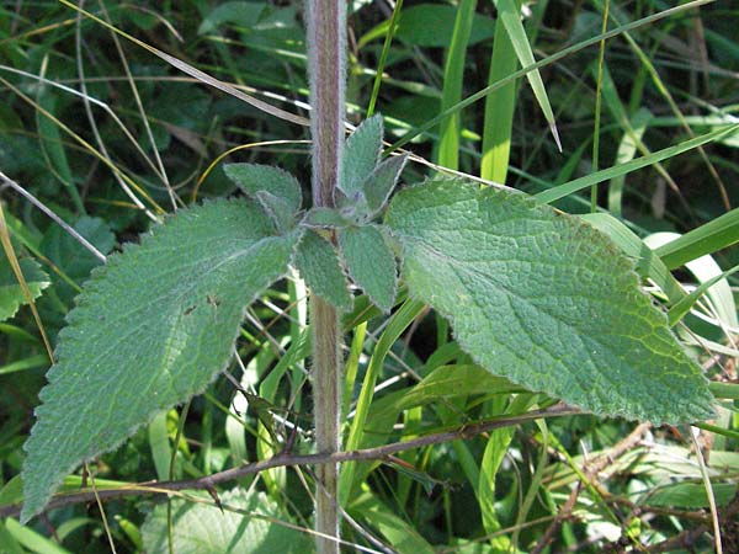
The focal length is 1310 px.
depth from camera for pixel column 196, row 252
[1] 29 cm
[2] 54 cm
[1]

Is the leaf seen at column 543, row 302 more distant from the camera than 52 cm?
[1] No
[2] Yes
[1]

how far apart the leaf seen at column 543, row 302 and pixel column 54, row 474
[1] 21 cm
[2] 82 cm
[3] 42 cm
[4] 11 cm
[4]

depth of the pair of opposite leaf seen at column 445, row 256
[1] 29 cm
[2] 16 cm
[1]

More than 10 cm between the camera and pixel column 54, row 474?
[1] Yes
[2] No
[1]

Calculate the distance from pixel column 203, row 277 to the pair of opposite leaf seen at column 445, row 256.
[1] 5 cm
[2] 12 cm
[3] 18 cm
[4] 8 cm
[1]

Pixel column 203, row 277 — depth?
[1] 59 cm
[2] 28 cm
[2]

